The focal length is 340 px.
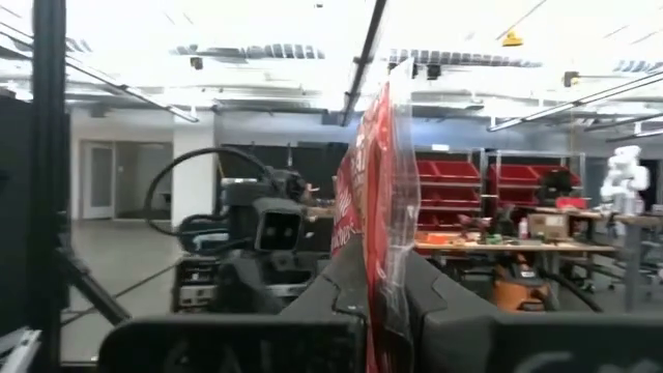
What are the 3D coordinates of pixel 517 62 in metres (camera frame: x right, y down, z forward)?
(2.324, -1.571, 4.173)

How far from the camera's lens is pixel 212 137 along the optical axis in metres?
4.915

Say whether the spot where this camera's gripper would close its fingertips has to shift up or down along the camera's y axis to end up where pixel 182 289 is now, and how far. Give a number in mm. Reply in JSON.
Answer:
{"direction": "down", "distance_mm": 67}

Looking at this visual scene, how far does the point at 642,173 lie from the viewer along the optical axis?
2.624 m

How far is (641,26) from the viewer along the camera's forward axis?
3.549 meters

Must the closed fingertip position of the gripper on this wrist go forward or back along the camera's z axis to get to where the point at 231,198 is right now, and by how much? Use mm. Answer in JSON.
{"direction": "forward", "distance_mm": 268}

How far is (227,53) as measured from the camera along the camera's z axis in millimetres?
4064

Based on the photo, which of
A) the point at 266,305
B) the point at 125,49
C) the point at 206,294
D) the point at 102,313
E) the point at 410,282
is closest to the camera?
the point at 410,282

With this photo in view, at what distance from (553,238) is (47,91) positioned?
3601 millimetres

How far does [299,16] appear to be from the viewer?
139.15 inches

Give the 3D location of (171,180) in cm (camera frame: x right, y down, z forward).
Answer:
(-234.3, -10.0, 484.8)

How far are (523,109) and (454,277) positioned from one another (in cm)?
318.1

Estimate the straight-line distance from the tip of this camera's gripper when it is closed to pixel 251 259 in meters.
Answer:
0.193

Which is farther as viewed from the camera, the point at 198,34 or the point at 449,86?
the point at 449,86

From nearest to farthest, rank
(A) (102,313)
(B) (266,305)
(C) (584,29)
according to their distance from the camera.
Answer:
(B) (266,305) → (A) (102,313) → (C) (584,29)

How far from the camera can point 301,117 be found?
4.865 metres

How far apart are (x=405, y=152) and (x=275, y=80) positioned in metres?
4.880

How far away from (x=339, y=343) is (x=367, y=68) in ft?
14.087

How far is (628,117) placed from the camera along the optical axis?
4.666 metres

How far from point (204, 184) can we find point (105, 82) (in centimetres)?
185.0

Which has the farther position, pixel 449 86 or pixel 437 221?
pixel 449 86

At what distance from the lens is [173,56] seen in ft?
13.699

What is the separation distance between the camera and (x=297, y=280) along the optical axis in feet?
1.039

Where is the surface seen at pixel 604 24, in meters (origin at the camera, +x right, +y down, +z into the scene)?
(2.894, -1.738, 3.528)

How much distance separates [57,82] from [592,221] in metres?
3.897

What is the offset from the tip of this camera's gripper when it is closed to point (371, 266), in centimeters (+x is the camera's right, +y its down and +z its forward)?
(-0.1, 0.1, -2.8)
